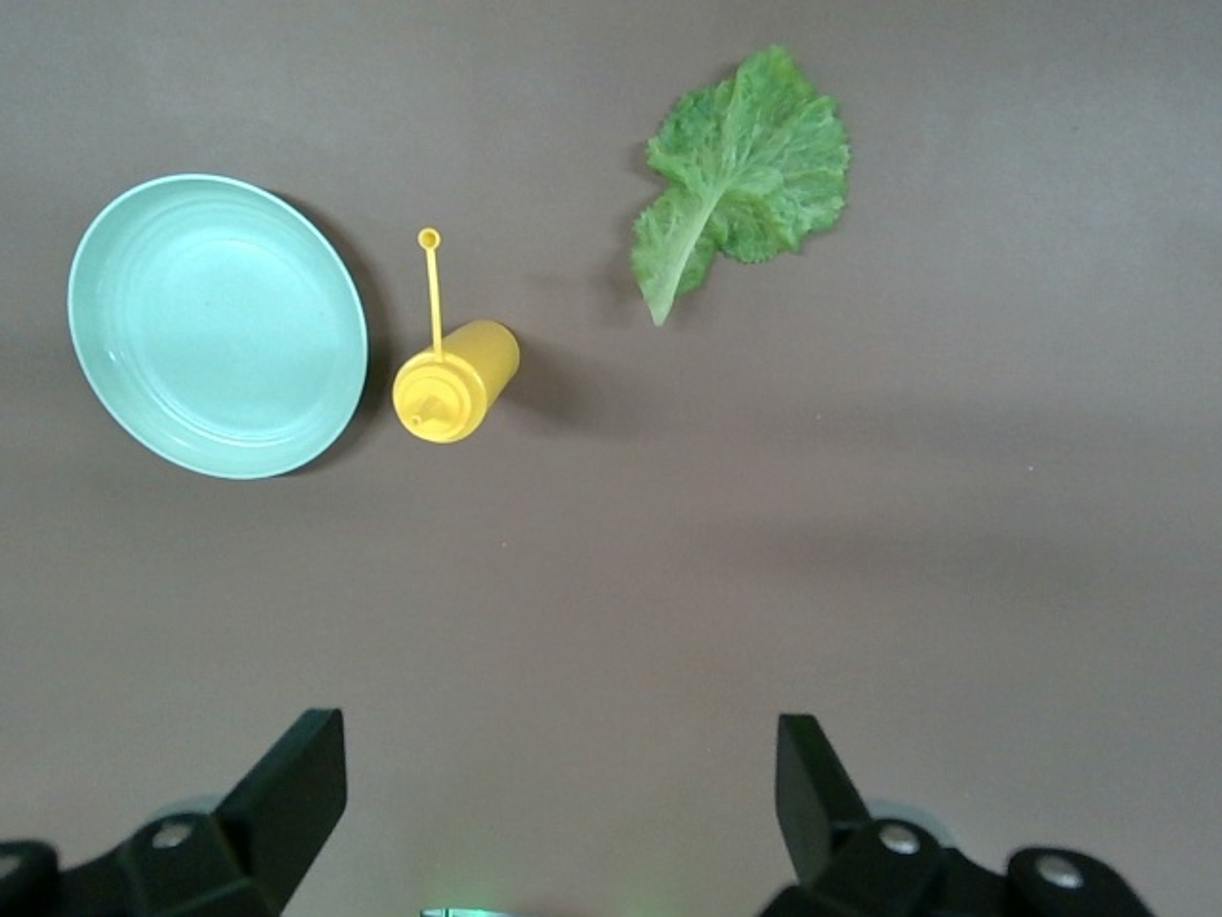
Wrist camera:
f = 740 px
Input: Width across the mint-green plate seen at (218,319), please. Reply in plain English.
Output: Just about 200 millimetres.
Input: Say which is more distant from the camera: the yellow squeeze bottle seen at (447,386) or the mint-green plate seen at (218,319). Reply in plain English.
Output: the mint-green plate
